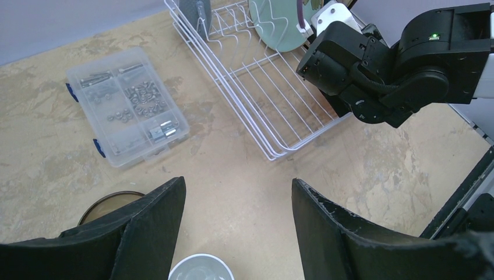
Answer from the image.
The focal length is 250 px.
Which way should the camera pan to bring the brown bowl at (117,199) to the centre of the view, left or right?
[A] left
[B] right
A

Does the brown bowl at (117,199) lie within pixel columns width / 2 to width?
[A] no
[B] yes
A

